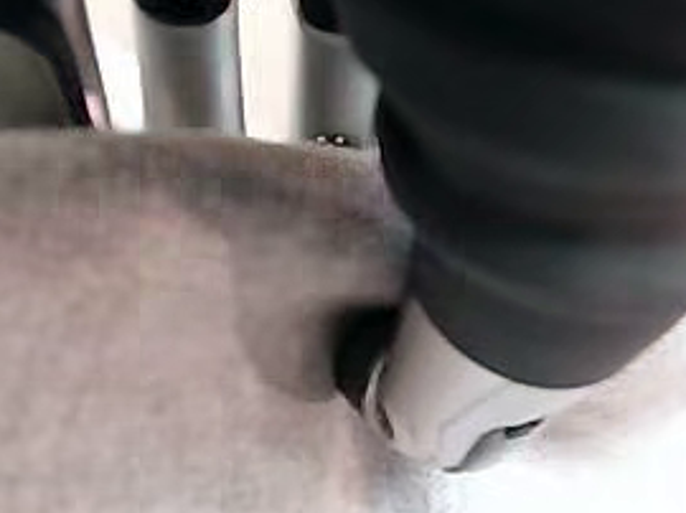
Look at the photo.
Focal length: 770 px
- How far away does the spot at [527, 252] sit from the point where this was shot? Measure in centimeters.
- 7.1 cm
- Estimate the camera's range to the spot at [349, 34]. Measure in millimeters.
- 72 mm
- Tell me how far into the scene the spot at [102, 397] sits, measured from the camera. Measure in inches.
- 4.7 in
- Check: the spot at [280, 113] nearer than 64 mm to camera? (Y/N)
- N
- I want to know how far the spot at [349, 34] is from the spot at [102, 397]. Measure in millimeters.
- 73 mm
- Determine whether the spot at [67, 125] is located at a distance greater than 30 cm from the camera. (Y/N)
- N
